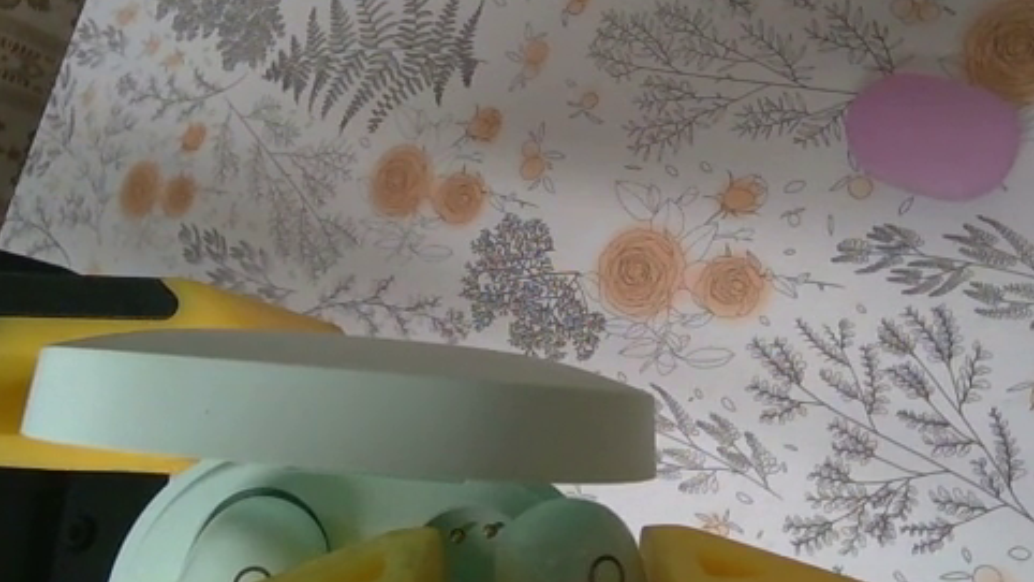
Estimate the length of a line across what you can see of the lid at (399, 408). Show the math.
Physical size ~ 6.1 cm
Opposite edges: (35, 374), (652, 433)
Size in pixels = sqrt((652 - 35)**2 + (433 - 374)**2) = 620 px
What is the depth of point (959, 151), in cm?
29.5
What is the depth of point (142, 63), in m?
0.58
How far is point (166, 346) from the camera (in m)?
0.08
